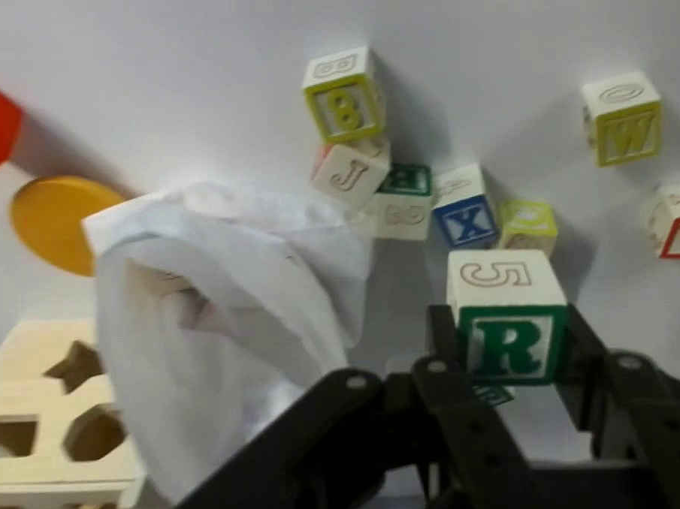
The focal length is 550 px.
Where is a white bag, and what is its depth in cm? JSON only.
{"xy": [279, 270], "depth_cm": 24.3}
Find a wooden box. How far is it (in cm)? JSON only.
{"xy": [47, 450], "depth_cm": 32.0}
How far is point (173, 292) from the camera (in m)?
0.299
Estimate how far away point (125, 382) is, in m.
0.233
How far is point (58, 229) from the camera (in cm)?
31.0
